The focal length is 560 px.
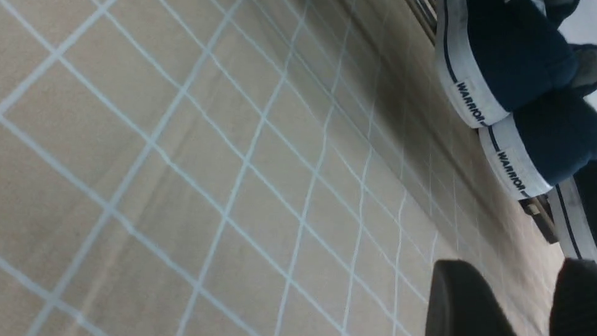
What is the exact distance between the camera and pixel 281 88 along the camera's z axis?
13.61 inches

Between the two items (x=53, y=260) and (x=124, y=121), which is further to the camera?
(x=124, y=121)

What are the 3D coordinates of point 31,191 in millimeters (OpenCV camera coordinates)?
(-87, 8, 182)

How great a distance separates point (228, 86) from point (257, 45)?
0.056 meters

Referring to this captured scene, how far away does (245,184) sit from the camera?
0.906ft

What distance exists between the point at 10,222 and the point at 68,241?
20mm

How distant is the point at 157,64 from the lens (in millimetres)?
258

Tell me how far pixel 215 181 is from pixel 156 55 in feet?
0.213

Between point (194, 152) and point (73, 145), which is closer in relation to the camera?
point (73, 145)

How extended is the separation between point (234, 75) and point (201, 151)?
0.220ft

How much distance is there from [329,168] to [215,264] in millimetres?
137

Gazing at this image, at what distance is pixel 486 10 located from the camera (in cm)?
38.2

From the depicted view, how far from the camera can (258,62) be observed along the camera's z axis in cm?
33.5

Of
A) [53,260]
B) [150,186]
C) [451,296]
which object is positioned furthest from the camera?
[150,186]

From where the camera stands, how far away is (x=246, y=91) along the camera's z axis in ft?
1.020

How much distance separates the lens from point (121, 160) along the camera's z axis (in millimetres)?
218

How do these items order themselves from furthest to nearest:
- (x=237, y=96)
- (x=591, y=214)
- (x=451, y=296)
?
(x=591, y=214)
(x=237, y=96)
(x=451, y=296)

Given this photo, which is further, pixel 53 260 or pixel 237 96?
pixel 237 96

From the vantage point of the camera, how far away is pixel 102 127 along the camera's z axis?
21.7 centimetres

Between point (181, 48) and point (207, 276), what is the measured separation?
0.381 feet

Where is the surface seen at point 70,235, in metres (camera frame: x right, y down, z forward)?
(-0.076, 0.022, 0.187)

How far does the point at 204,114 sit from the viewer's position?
272 millimetres

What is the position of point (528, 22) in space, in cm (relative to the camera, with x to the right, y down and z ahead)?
(15.3, -9.7, 37.1)
